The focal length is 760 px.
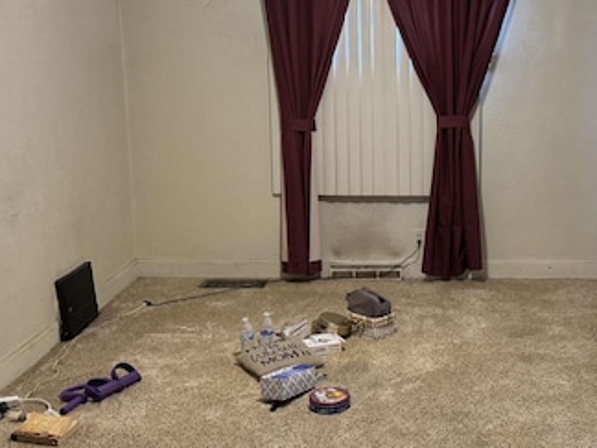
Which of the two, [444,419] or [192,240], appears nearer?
[444,419]

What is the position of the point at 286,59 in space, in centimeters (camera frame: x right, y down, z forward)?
(-7, -98, 455)

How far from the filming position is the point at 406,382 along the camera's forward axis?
3.31 metres

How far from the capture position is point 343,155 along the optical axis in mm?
4649

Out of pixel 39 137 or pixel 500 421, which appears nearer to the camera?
pixel 500 421

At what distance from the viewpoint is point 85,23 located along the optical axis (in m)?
4.29

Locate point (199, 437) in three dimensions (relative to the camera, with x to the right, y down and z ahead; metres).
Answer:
(-0.36, 0.79, 2.96)

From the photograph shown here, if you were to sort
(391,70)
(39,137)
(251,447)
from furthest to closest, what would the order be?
(391,70), (39,137), (251,447)

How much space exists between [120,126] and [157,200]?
0.52 m

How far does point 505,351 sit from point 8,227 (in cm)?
232

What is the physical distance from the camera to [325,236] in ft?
15.8

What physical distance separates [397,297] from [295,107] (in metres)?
1.28

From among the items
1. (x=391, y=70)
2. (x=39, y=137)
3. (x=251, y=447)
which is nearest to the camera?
(x=251, y=447)

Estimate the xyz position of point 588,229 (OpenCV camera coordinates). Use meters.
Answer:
(1.81, 0.04, 4.58)

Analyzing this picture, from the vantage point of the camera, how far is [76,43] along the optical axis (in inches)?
165

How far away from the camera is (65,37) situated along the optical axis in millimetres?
4060

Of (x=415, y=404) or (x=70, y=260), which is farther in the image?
(x=70, y=260)

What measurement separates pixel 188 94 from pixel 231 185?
61 centimetres

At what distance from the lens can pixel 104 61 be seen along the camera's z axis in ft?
14.9

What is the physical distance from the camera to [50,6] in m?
3.90

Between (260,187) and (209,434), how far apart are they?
2.12 meters

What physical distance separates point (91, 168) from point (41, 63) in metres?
0.75

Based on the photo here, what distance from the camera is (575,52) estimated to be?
4.36 meters
